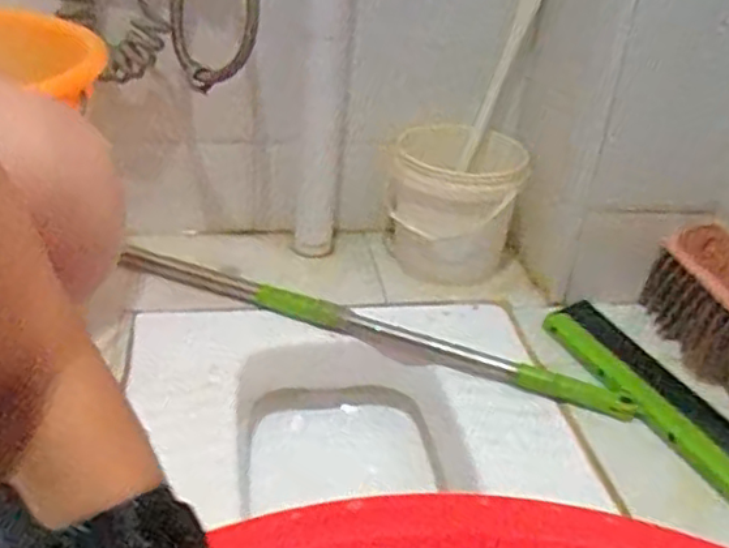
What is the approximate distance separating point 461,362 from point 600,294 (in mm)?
261

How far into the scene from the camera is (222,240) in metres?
0.957

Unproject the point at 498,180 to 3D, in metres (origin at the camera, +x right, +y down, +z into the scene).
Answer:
(0.151, -0.105, 0.873)

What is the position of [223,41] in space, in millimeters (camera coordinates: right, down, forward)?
(-163, -270, 885)

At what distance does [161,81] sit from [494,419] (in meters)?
0.530

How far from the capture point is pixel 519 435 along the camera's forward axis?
0.766 m

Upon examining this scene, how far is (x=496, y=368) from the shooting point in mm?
800

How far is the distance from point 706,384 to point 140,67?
2.240 ft

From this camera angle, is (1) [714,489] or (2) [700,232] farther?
(2) [700,232]

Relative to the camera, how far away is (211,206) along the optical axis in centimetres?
97.5

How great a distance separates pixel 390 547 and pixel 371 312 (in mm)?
455

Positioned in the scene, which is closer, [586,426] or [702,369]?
[586,426]

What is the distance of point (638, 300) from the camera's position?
0.940 m

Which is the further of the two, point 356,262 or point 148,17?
point 356,262

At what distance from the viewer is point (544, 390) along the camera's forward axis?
0.785 meters

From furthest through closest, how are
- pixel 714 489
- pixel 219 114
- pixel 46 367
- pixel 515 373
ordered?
1. pixel 219 114
2. pixel 515 373
3. pixel 714 489
4. pixel 46 367

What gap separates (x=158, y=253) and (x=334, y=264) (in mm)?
214

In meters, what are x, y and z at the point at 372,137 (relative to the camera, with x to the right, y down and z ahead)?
(0.010, -0.171, 0.969)

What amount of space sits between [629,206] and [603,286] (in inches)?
4.32

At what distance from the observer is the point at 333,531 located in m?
0.419

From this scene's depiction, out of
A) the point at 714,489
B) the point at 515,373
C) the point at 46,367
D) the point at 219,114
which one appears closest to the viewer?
the point at 46,367

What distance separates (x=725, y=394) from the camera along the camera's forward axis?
0.811 meters

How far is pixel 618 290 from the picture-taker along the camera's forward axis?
3.134ft
